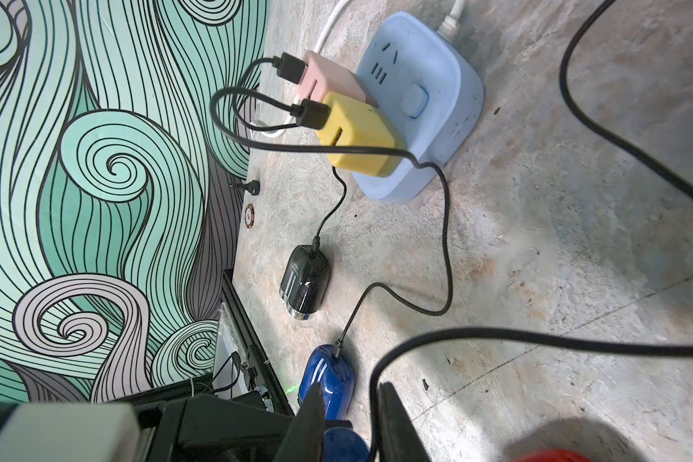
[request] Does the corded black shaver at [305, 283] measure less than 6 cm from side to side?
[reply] Yes
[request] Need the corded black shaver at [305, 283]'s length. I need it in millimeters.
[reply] 83 mm
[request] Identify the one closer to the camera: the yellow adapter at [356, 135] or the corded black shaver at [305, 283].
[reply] The yellow adapter
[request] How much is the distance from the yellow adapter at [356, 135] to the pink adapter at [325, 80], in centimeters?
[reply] 4 cm
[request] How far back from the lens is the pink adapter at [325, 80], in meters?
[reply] 0.16 m
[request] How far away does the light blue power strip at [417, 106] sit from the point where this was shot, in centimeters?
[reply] 16 cm
